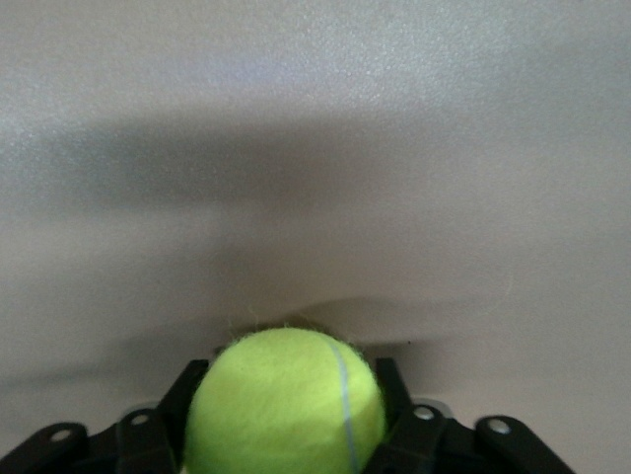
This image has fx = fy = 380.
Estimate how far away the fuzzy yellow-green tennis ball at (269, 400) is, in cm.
11.8
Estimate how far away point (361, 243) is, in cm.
14.0
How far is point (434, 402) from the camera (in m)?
0.162
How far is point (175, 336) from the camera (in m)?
0.152
